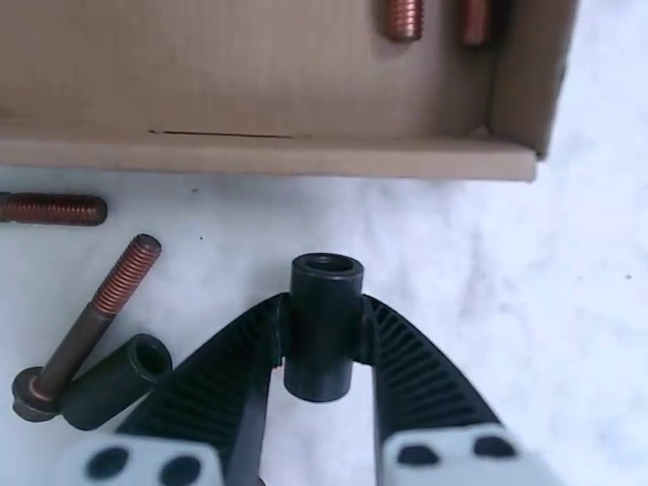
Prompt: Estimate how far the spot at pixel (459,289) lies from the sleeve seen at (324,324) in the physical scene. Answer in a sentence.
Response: The distance separating the sleeve seen at (324,324) and the spot at pixel (459,289) is roughly 48 millimeters.

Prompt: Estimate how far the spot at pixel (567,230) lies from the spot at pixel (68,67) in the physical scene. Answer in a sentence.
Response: The distance separating the spot at pixel (68,67) and the spot at pixel (567,230) is roughly 153 millimeters.

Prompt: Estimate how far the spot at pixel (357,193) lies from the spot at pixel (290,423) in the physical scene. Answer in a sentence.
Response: The distance separating the spot at pixel (290,423) and the spot at pixel (357,193) is roughly 84 millimeters.

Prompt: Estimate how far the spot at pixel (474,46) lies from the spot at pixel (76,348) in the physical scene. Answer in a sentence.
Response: The distance separating the spot at pixel (76,348) and the spot at pixel (474,46) is roughly 153 millimeters.

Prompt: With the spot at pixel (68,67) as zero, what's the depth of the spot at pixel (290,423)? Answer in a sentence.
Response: The additional distance from the camera to the spot at pixel (290,423), beyond the spot at pixel (68,67), is 25 millimeters.

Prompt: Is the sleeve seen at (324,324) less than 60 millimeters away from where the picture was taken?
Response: Nope.

